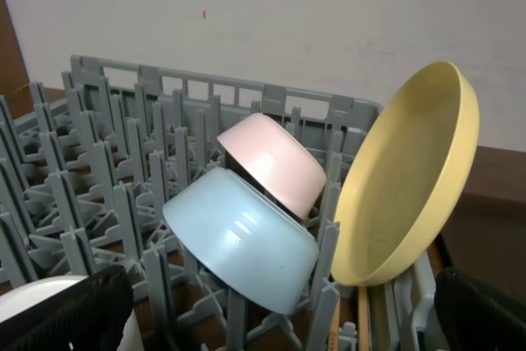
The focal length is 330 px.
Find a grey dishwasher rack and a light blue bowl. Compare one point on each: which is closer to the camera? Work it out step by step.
Grey dishwasher rack: at (107, 148), depth ≈ 30.6 cm
Light blue bowl: at (243, 235), depth ≈ 18.9 cm
Depths: 18.9 < 30.6
Answer: light blue bowl
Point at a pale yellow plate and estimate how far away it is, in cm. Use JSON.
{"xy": [405, 190], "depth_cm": 28.2}
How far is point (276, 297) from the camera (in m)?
0.195
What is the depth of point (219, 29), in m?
0.555
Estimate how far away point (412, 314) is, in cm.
18.8
